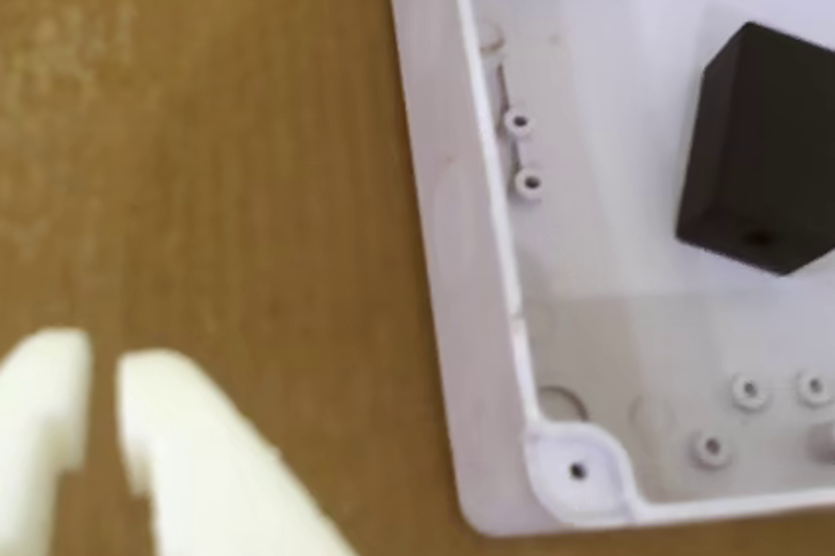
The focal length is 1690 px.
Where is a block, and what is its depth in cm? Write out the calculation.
Pixel: (768, 149)
Endpoints: (753, 265), (793, 35)
Size in the image = sqrt((793 - 753)^2 + (265 - 35)^2) = 233 px
True size ≈ 3.7 cm
Depth = focal length * true size / size in the image = 1690 * 3.7 / 233 = 26.8 cm
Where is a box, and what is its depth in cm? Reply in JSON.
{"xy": [462, 175], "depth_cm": 23.6}
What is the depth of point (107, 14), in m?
0.272
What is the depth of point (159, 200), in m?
0.256
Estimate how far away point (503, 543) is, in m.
0.239
